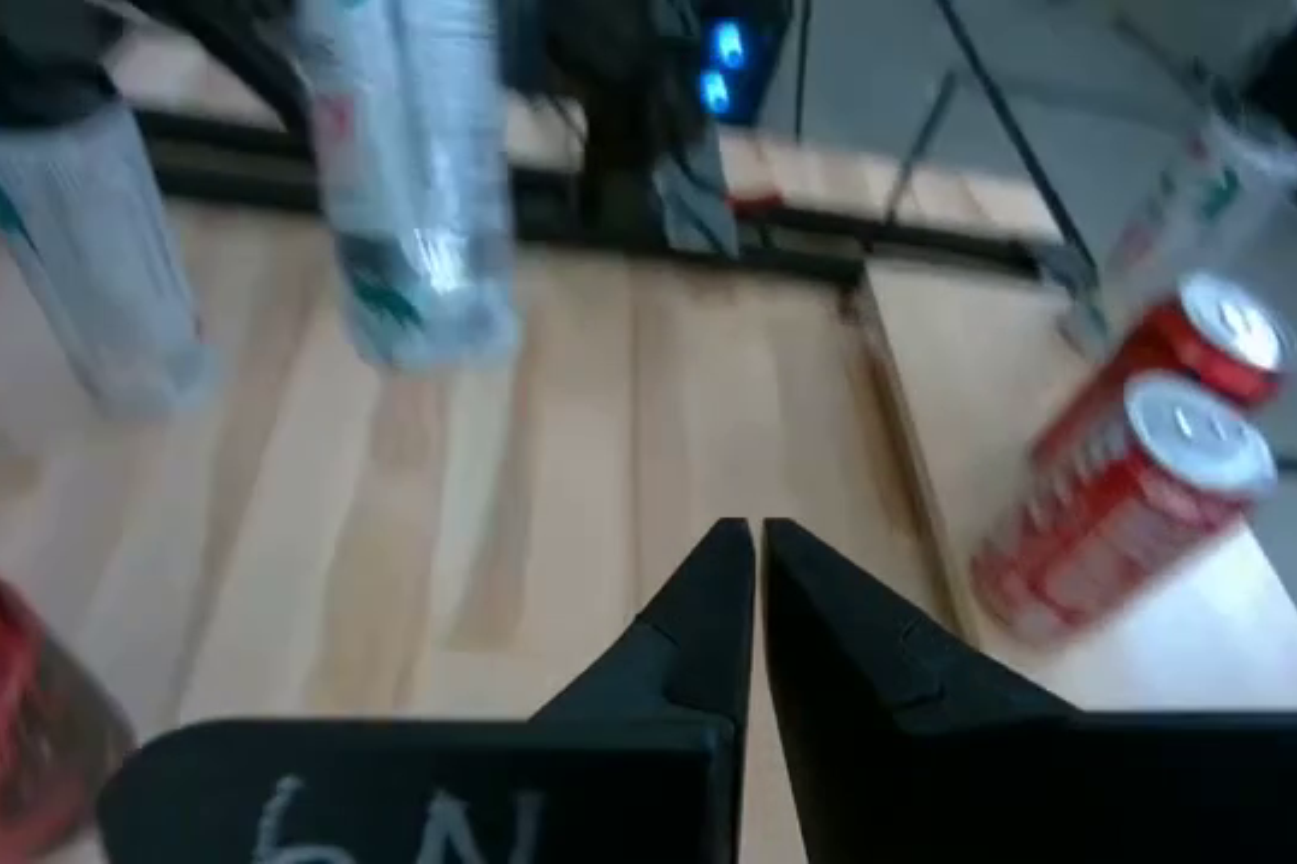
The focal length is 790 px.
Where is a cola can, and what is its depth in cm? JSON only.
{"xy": [1211, 335], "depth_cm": 33.3}
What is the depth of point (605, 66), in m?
0.429
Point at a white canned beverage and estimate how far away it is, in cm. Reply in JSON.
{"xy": [1238, 174], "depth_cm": 40.4}
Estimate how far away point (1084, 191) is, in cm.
262.2
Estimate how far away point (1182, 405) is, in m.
0.293
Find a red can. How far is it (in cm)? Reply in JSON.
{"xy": [1163, 475], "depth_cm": 27.5}
